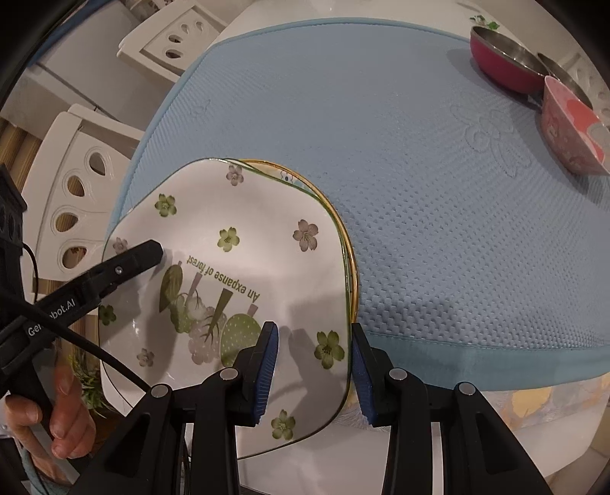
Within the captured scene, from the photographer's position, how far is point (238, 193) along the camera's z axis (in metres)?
0.139

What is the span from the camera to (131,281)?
0.436 feet

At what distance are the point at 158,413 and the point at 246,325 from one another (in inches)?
3.24

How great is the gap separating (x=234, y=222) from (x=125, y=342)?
11.8 centimetres

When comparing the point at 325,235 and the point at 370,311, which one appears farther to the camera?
the point at 370,311

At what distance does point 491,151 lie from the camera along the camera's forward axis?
0.140m

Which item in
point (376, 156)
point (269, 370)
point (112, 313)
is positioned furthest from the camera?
point (376, 156)

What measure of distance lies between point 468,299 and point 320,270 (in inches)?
4.17

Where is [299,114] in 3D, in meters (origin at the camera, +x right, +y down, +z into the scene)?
(-0.008, -0.146, 0.185)

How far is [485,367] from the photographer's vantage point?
12.1cm

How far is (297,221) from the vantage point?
13.1 cm

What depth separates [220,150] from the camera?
199 millimetres

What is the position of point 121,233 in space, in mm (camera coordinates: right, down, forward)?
(-128, -25, 123)

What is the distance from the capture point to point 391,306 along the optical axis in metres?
0.145

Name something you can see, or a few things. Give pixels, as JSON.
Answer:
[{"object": "gold-rimmed plate", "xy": [353, 266]}]

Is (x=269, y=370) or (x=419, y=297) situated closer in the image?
(x=269, y=370)

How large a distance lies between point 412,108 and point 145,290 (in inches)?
10.70

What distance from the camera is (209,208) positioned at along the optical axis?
0.148 metres
